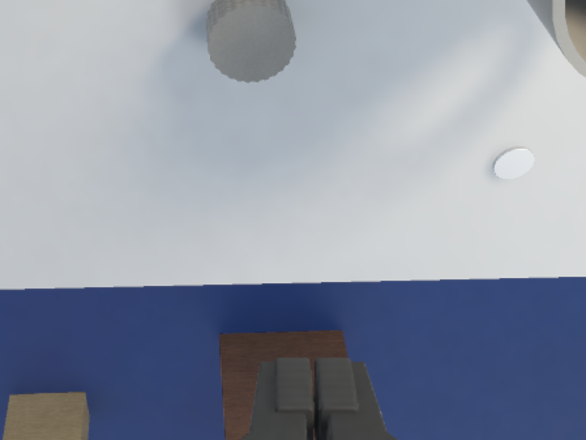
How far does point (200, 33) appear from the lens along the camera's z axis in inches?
10.39

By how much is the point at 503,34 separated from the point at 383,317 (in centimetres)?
175.2

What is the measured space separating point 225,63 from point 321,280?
15.6 cm

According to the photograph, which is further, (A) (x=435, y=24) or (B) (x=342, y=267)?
(B) (x=342, y=267)

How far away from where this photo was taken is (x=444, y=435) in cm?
257.2

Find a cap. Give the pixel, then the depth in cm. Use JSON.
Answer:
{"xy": [249, 33], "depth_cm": 24.9}

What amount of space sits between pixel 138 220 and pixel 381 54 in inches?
5.27

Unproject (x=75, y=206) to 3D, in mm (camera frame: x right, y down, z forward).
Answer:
(-99, -6, 319)

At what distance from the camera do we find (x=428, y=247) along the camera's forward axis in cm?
37.1

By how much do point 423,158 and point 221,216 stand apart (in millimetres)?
97

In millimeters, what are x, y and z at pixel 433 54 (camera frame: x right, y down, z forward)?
(55, -65, 284)

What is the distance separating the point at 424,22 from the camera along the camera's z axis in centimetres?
27.3

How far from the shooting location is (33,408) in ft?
6.640

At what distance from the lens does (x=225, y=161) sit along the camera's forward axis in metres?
0.311

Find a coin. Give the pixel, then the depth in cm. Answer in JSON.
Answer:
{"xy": [513, 162], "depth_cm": 33.1}

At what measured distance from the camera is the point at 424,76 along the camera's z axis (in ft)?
0.956

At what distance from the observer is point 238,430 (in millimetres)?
1756
